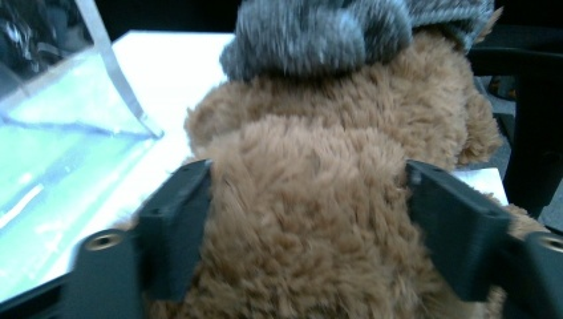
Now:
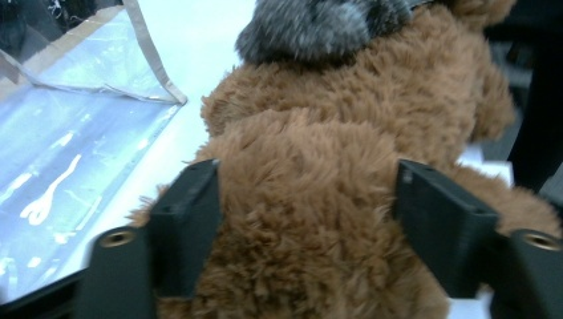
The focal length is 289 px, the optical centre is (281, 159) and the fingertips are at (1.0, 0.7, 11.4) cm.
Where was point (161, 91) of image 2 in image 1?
[135, 124]
